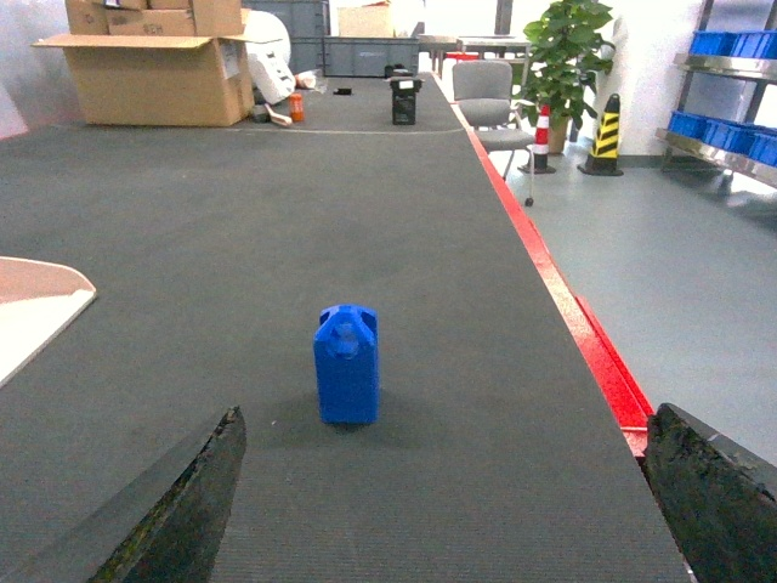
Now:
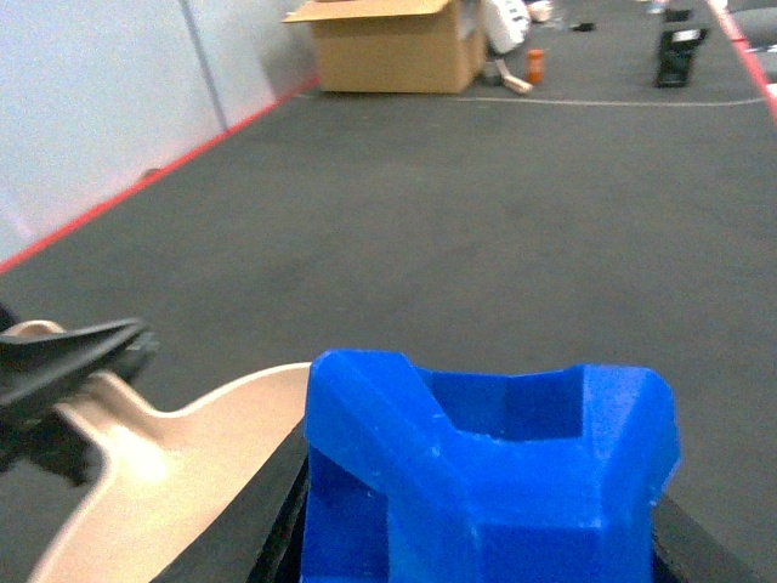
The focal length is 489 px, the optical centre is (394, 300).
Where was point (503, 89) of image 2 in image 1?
[269, 124]
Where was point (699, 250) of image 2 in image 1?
[409, 203]
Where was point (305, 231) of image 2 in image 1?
[54, 212]
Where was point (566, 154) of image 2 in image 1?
[316, 159]
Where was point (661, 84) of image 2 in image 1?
[395, 122]
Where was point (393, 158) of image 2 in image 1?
[158, 164]
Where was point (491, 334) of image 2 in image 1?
[237, 258]
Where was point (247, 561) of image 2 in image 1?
on the gripper
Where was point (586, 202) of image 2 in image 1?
[329, 183]
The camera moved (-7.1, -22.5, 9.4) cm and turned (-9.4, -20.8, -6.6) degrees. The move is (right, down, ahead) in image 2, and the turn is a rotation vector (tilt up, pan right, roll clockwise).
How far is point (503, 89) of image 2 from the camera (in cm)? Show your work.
Same point in image 1: (269, 124)
Lens distortion: small
Corrected for the turn = (269, 124) rotated by (9.4, 20.8, 6.6) degrees = (474, 27)
Disparity in y = 27 - 89 = -62 px
Pixels from centre = 27 - 300 = -273 px
Depth = (focal length · move down - pixels from centre · move ahead) / disparity = (489 · (-22.5) - (-273) · 9.4) / (-62) = (-11002.5 - (-2566.2)) / (-62) = -8436.3 / (-62) = 136.1 cm
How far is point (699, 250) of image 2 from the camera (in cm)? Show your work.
Same point in image 1: (409, 203)
Lens distortion: small
Corrected for the turn = (409, 203) rotated by (9.4, 20.8, 6.6) degrees = (621, 116)
Disparity in y = 116 - 250 = -134 px
Pixels from centre = 116 - 300 = -184 px
Depth = (focal length · move down - pixels from centre · move ahead) / disparity = (489 · (-22.5) - (-184) · 9.4) / (-134) = (-11002.5 - (-1729.6)) / (-134) = -9272.9 / (-134) = 69.2 cm
